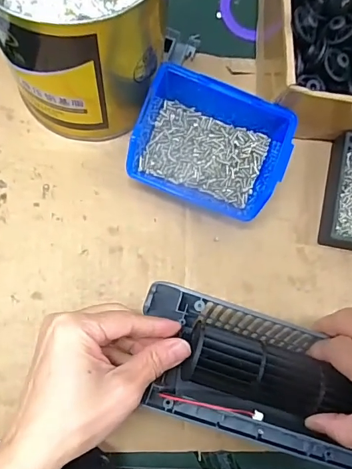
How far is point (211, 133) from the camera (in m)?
0.297
